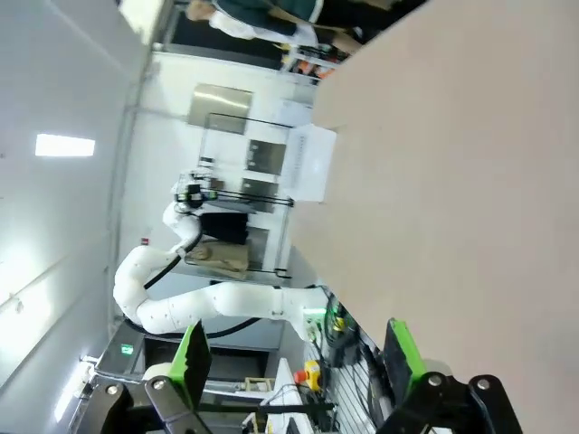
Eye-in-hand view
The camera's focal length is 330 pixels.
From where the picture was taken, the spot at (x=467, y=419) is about 0.08 m away.
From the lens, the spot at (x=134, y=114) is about 3.48 m away.
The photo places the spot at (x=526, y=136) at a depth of 0.26 m.
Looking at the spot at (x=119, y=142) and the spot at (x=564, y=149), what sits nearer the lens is the spot at (x=564, y=149).
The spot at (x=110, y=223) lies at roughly 3.49 m from the camera.
